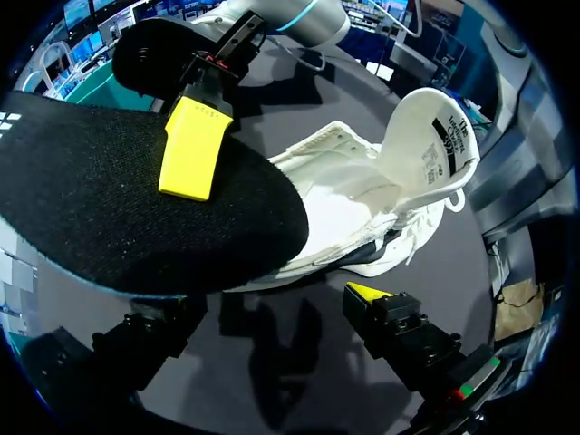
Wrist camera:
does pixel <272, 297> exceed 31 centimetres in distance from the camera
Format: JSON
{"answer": false}
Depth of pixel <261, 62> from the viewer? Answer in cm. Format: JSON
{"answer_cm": 39.2}
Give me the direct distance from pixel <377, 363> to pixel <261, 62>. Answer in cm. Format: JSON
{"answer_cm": 65.5}
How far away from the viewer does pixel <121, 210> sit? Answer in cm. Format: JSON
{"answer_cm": 4.4}
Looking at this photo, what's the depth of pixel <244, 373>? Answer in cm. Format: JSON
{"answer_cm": 14.4}
